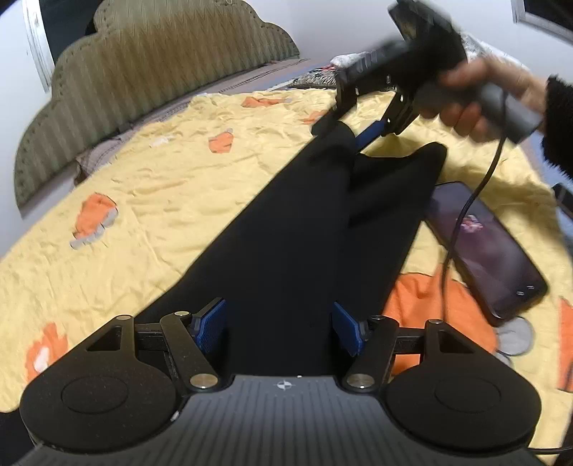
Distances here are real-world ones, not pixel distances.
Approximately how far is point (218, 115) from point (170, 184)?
35.7 centimetres

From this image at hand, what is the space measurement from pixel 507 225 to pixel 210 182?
1.153ft

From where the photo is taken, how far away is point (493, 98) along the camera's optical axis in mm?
148

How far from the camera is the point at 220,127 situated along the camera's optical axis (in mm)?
504

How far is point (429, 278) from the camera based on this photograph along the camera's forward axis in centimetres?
17.4

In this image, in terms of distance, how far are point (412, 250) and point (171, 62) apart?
1513 millimetres

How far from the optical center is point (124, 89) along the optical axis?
0.981 metres

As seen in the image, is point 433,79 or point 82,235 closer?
point 433,79

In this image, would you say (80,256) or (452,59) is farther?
(80,256)

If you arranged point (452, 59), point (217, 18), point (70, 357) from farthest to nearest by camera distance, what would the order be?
1. point (217, 18)
2. point (452, 59)
3. point (70, 357)

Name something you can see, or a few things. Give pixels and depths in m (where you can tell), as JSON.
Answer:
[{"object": "yellow flowered bedspread", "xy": [161, 186], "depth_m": 0.367}, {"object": "dark phone", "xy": [484, 247], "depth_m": 0.180}, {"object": "black pants", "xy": [308, 229]}]

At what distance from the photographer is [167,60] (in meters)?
1.089

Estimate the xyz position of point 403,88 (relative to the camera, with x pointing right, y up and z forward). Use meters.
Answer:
(0.112, 0.143, 0.202)

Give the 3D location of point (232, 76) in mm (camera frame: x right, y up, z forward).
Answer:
(-330, 1047, 1447)

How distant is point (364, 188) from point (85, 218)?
43.8cm

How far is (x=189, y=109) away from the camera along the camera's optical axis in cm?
80.6

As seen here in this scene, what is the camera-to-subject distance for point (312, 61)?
131.5cm

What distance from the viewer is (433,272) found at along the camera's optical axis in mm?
180
